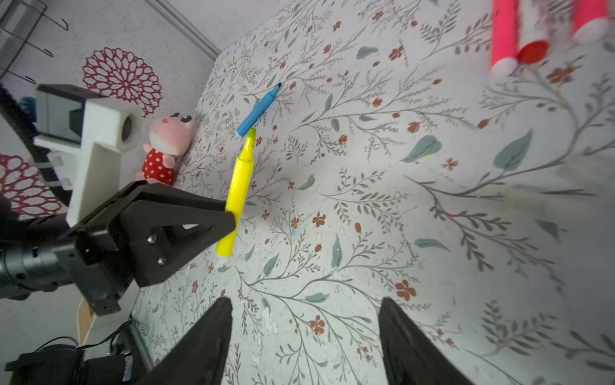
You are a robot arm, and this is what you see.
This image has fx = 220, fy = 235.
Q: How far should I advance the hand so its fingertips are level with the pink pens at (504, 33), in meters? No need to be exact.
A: The pink pens at (504, 33) is 0.14 m ahead.
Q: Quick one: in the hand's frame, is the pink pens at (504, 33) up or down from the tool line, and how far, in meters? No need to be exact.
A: It's 0.11 m up in the gripper's frame.
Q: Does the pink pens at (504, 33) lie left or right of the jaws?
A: Easy: right.
